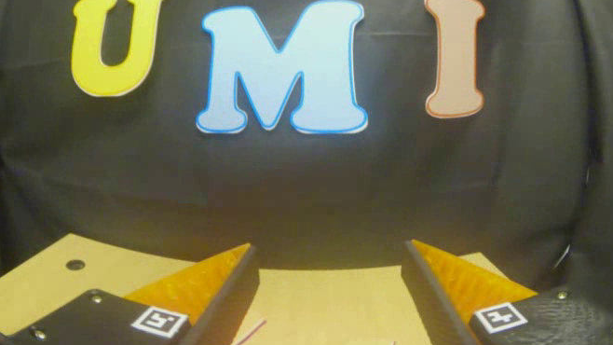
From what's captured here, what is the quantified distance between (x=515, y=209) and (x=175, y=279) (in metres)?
0.773

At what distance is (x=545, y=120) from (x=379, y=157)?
0.450 metres

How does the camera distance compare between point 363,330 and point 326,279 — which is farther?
point 326,279

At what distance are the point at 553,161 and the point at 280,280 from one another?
0.744 meters

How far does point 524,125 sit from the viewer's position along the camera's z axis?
0.578m

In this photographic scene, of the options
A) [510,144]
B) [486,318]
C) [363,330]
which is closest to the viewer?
[486,318]

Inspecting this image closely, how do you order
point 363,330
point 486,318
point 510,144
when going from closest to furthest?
point 486,318
point 363,330
point 510,144

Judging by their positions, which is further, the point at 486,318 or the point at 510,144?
the point at 510,144

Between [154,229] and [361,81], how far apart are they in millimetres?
664

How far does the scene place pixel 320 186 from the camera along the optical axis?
2.123 ft

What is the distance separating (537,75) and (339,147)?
548mm

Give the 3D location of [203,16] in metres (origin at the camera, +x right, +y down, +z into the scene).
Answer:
(-0.266, -0.420, 0.612)

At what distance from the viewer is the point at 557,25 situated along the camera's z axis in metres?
0.503

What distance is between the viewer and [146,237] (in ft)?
2.352

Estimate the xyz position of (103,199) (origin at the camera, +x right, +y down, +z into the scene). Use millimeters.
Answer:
(-554, 113, 688)

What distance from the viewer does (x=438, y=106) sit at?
1.935ft

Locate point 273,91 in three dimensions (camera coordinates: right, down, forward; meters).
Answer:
(-0.072, -0.191, 0.610)

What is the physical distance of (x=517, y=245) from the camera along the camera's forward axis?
0.639 meters

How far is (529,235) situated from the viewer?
62.5 cm

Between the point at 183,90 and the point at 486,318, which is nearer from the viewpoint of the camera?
the point at 486,318

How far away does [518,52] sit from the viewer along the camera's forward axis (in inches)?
21.68

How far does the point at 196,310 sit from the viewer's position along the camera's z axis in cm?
9.5

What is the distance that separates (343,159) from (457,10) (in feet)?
1.620
